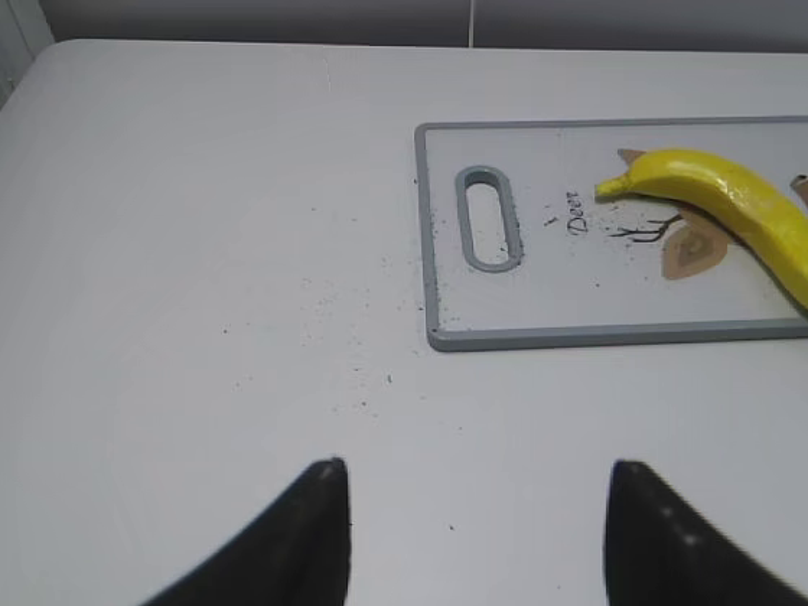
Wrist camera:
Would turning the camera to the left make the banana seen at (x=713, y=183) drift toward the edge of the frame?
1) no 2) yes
2)

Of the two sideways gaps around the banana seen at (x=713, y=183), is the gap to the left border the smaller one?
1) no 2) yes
1)

